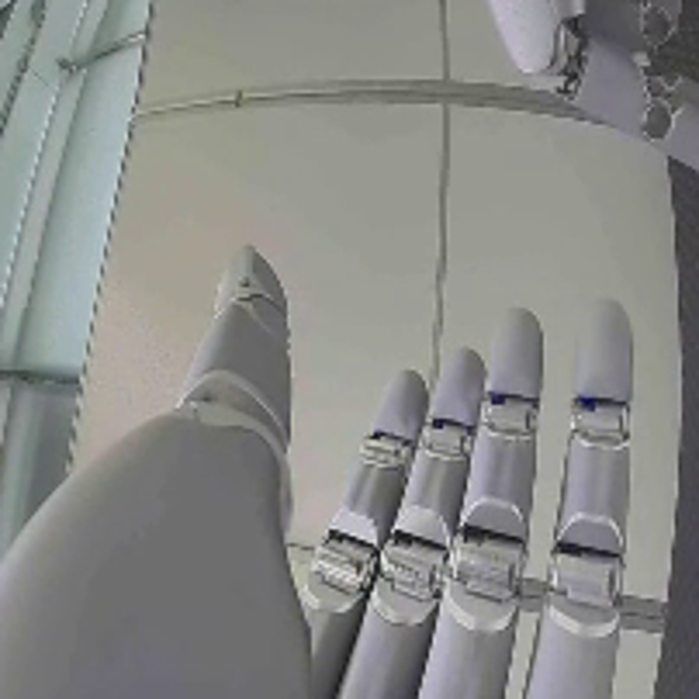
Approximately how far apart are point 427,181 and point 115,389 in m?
0.879

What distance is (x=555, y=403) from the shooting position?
92.1 centimetres

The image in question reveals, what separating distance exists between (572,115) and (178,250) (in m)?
0.999

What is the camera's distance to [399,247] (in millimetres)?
1047

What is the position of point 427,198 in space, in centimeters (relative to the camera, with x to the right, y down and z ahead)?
(17.8, -26.9, 105.6)

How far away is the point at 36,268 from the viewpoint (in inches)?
74.74

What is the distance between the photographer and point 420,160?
1081 millimetres

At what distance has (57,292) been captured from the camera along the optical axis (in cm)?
184.0

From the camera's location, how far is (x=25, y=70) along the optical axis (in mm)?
1830

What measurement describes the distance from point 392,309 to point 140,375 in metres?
0.644

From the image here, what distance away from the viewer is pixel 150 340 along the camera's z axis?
1.140 m

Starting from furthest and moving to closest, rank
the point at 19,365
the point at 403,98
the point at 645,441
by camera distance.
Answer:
the point at 19,365, the point at 403,98, the point at 645,441

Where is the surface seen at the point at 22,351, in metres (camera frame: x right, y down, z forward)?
(-1.490, -0.045, 1.826)

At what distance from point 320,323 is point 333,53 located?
601mm

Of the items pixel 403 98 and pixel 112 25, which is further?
pixel 112 25

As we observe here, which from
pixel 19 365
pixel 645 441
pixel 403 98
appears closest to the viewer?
pixel 645 441

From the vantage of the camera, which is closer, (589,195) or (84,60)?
(589,195)

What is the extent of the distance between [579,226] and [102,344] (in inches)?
47.32

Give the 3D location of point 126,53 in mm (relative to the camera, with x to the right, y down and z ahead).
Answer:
(-1020, -1221, 2025)

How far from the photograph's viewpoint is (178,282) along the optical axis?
1161 mm

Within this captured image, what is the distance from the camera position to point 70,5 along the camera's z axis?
2053 mm

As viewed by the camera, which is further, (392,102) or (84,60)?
(84,60)

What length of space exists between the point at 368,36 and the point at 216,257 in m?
0.618
